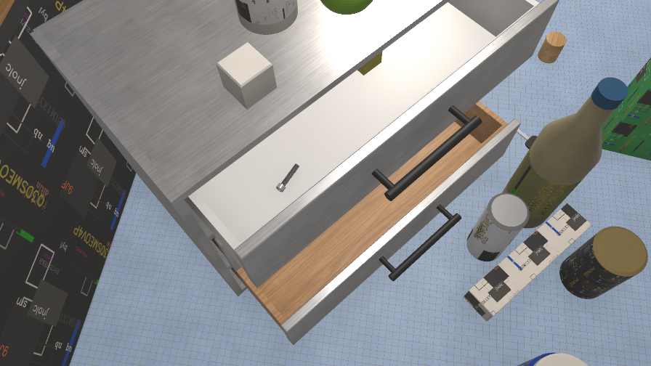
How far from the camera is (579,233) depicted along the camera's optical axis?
0.754 m

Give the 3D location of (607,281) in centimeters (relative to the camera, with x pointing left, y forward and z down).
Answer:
(-36.0, 67.0, 12.6)

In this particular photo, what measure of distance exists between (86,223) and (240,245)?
48.1cm

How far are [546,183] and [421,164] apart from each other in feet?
0.758

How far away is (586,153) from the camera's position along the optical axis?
61.5cm

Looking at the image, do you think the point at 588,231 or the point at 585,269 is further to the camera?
the point at 588,231

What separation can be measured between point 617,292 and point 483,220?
243mm

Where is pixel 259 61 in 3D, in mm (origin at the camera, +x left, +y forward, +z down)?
(61, 486, -113)

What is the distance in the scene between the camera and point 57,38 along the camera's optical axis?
55.6cm

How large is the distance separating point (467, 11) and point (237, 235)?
16.33 inches

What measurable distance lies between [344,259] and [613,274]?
350 millimetres

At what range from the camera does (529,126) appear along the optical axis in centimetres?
87.9

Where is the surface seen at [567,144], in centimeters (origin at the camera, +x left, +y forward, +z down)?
(-28.4, 61.6, -4.6)

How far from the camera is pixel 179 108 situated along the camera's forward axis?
51.1cm

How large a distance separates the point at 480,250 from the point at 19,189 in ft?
2.038

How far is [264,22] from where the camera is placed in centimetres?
53.3

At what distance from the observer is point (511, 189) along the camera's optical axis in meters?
0.759

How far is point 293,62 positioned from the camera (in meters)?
0.533

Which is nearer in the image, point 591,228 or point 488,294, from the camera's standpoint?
point 488,294

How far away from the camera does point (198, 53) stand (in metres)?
0.541

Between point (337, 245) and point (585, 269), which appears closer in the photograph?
point (585, 269)
